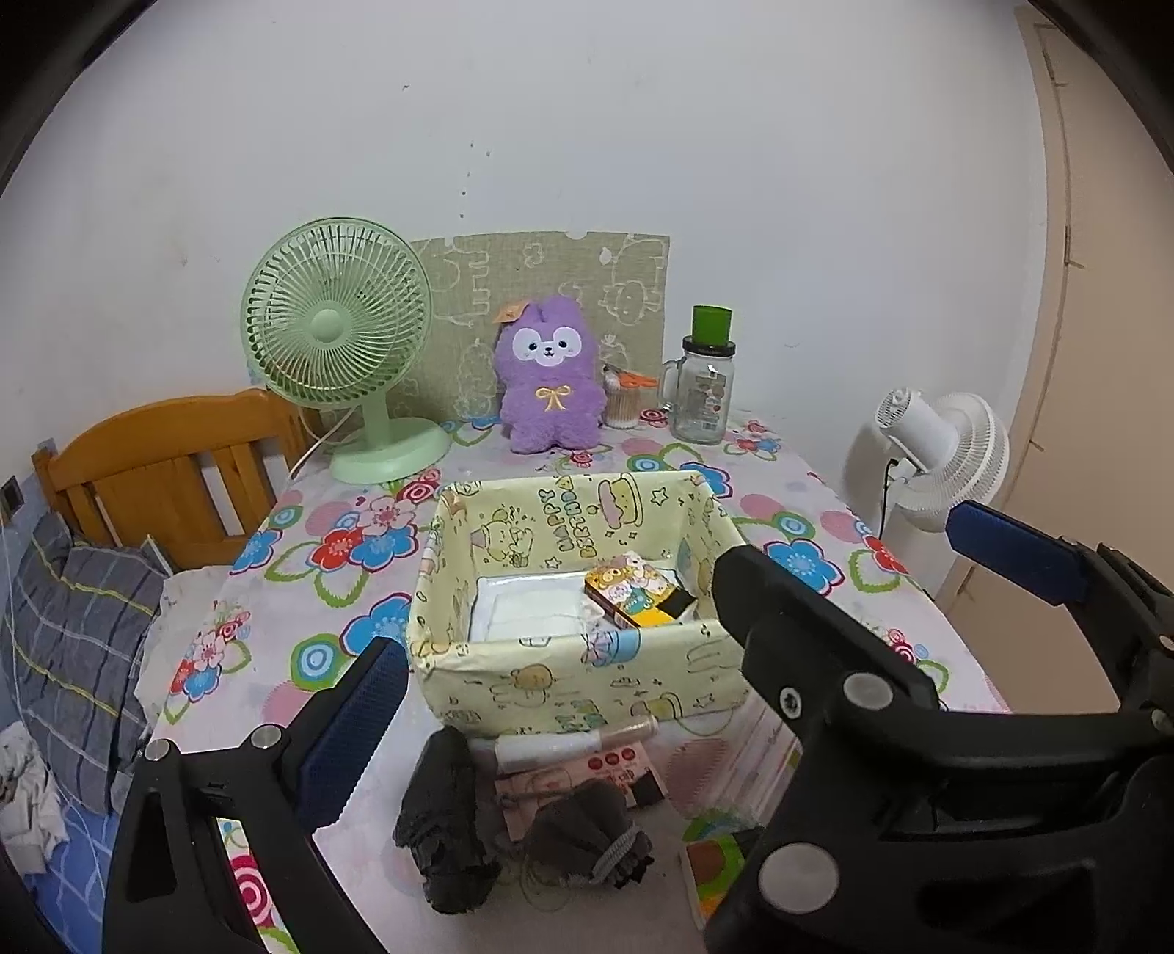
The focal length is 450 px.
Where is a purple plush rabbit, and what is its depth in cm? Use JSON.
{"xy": [544, 359], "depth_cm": 55.4}
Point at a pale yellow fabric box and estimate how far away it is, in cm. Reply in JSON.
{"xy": [495, 528], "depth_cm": 33.8}
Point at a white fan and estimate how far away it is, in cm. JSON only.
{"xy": [955, 445], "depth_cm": 61.6}
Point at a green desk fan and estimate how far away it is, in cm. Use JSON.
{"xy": [336, 310], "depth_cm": 36.0}
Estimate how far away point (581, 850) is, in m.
0.17
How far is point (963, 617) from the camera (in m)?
1.03
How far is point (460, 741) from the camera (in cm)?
22.6
